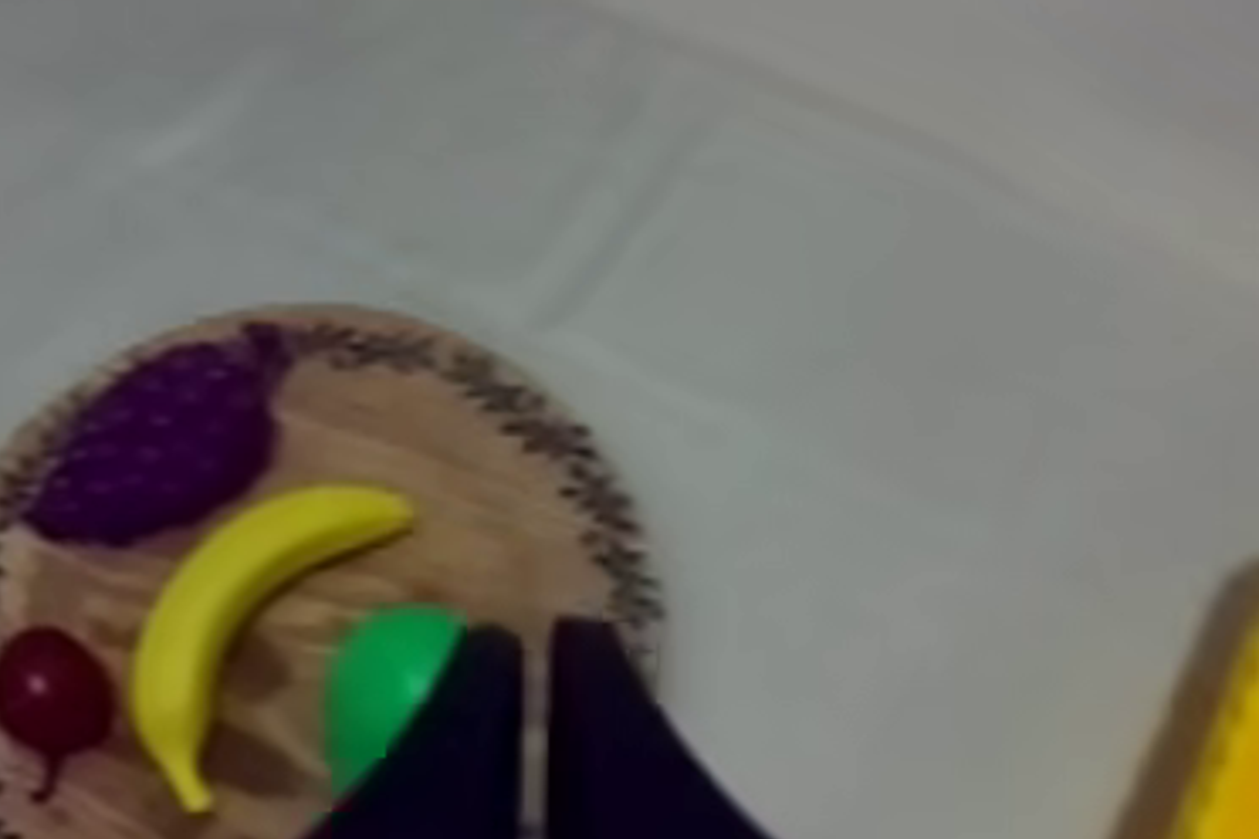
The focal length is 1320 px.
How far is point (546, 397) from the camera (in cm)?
55.0
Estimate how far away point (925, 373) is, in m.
0.57
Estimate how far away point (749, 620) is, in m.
0.51
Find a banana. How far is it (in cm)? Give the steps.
Position in the image: (316, 522)
Edge pixels: (149, 750), (337, 484)
Size in the image = sqrt((337 - 149)**2 + (750 - 484)**2) = 326 px
Real size ~ 12.6 cm
Distance = focal length * real size / size in the image = 1320 * 12.6 / 326 = 51.0 cm
